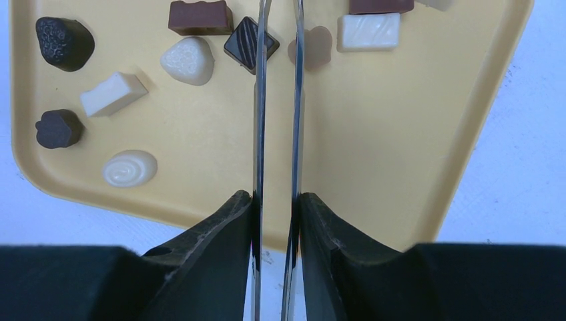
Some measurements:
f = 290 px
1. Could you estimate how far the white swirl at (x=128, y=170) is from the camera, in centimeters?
20.2 centimeters
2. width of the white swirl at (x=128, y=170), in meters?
0.036 meters
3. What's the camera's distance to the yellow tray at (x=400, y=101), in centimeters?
19.2 centimeters
